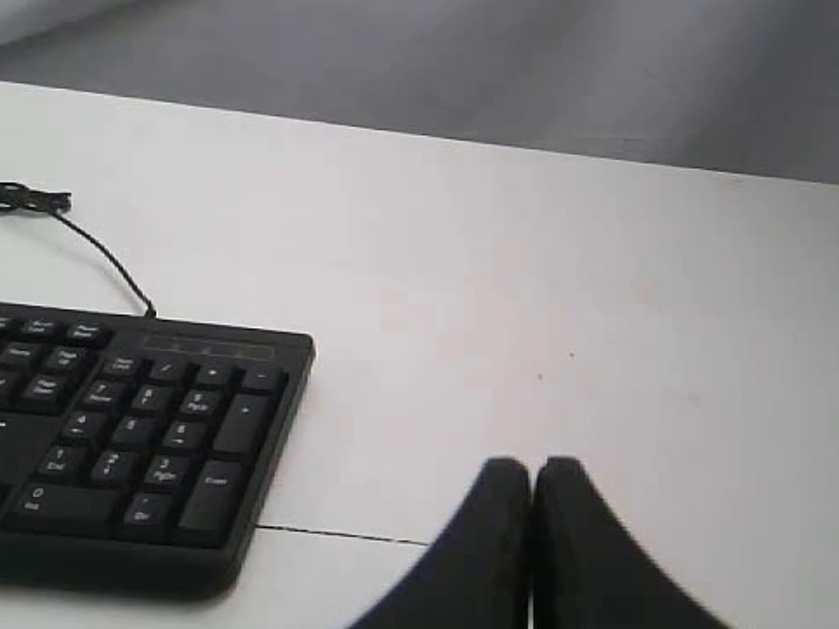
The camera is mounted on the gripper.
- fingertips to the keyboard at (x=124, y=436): 26cm.
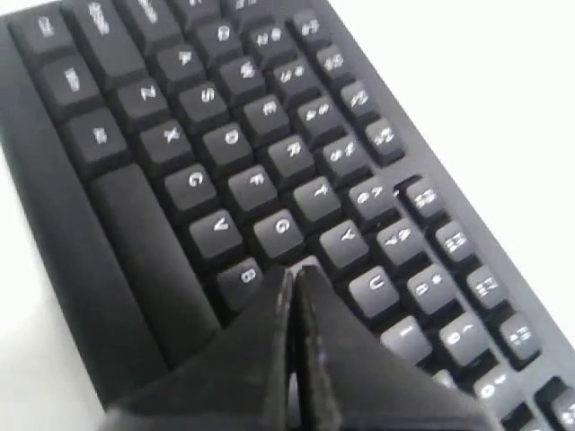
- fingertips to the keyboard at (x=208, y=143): 7cm.
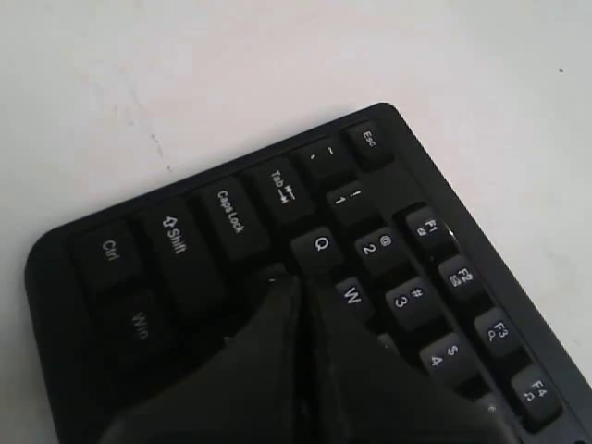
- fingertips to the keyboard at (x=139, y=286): 5cm.
